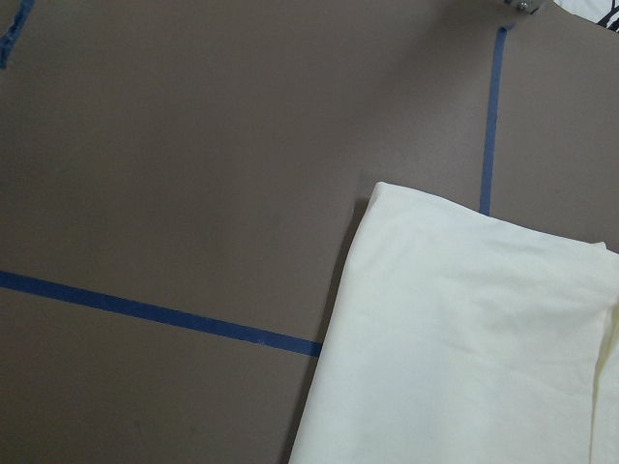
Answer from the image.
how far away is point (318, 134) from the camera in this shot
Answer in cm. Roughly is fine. 37 cm.
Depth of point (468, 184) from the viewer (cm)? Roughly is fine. 40 cm.
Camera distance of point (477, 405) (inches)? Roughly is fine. 13 in.
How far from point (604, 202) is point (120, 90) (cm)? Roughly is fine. 44 cm.
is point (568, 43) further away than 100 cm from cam No.
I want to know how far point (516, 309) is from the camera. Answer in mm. 365 mm.
